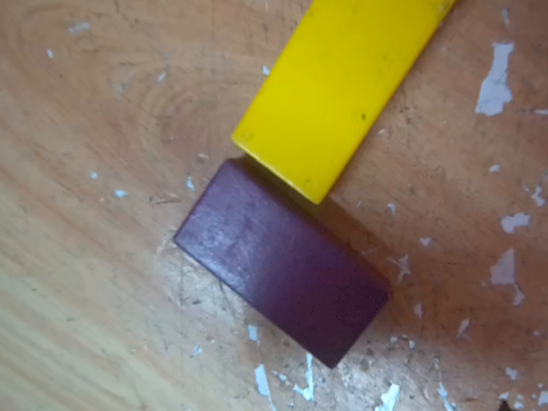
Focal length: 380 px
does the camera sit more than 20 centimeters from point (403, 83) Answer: Nope
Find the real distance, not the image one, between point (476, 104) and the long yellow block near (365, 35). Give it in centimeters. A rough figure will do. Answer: 4 centimeters
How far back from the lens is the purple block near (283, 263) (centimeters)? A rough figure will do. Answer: 11 centimeters
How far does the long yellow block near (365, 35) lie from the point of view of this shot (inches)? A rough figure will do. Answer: 4 inches
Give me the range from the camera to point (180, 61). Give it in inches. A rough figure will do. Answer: 5 inches
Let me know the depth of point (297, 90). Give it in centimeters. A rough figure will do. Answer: 10 centimeters
